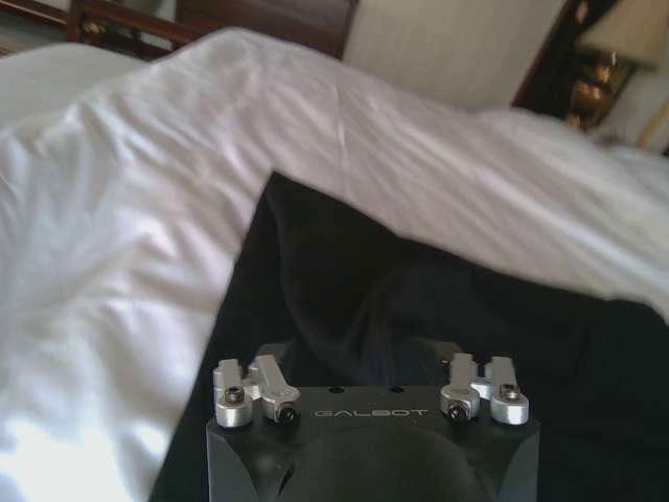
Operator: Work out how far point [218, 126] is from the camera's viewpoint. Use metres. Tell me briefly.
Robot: The z-distance from the camera to point [218, 126] is 0.622 metres.
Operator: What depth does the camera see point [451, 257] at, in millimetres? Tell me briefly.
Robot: The camera is separated from point [451, 257] by 508 millimetres.
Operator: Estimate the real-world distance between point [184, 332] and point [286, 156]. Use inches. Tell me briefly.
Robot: Measured point to point, point [184, 332] and point [286, 156] are 15.0 inches apart.
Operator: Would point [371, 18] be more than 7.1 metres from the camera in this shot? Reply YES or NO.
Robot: NO.
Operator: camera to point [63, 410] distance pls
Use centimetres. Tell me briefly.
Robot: From the viewpoint of this photo, point [63, 410] is 22.8 centimetres away.
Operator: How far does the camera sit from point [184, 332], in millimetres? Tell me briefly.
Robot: Point [184, 332] is at a depth of 286 millimetres.
